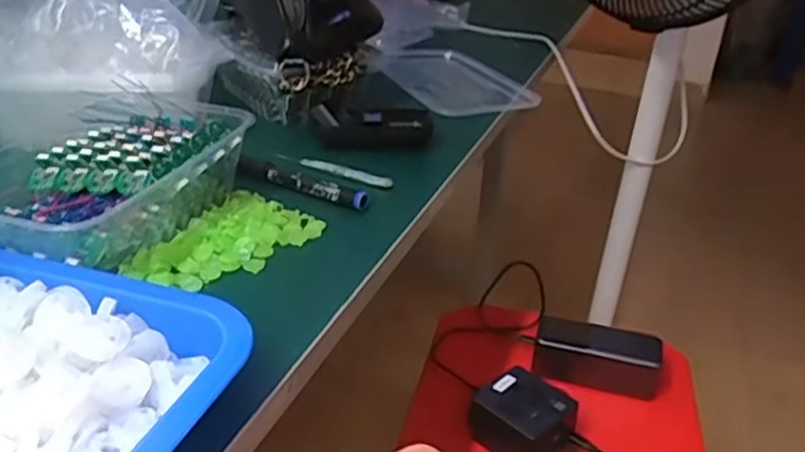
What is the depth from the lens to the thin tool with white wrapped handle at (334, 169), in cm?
60.0
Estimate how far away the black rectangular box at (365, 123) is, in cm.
64.7
